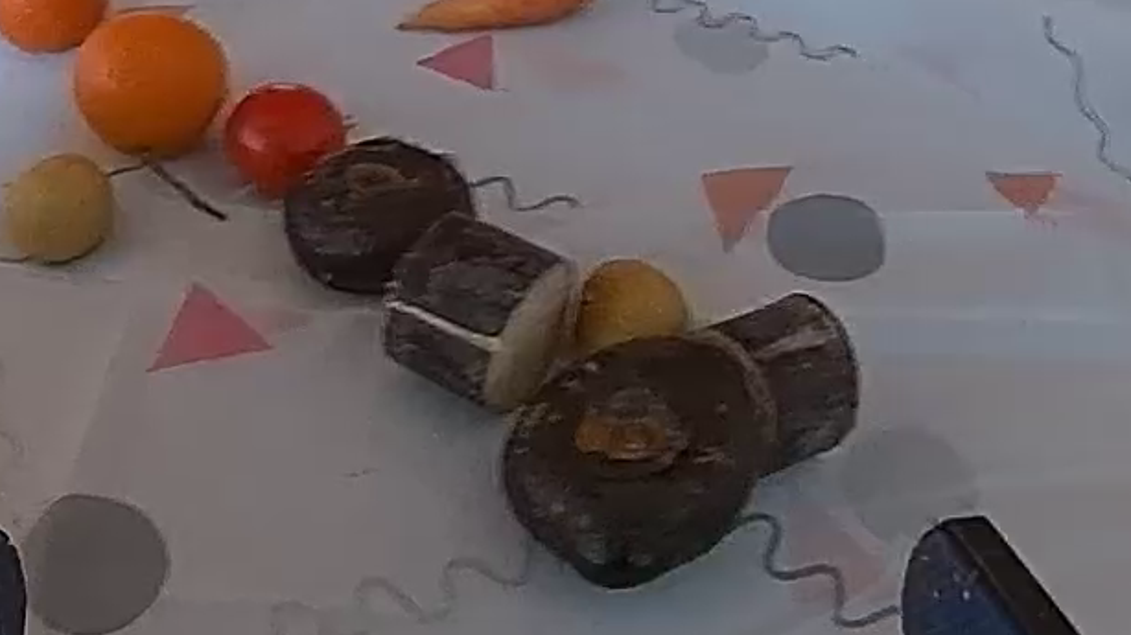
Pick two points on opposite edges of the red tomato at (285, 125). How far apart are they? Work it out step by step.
True span ≈ 2.8 cm
Endpoints: (235, 166), (323, 96)
Span in pixels = √((323 − 235)² + (166 − 96)²) = 112 px
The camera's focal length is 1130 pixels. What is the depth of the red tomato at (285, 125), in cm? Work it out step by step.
Depth = focal length × true span ÷ span in pixels = 1130 × 2.8 ÷ 112 = 28.2 cm
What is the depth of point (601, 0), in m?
0.357
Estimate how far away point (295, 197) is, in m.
0.260
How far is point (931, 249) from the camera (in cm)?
26.8
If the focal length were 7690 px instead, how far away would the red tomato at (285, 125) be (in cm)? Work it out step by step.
Depth = focal length × true span ÷ span in pixels = 7690 × 2.8 ÷ 112 = 192.2 cm
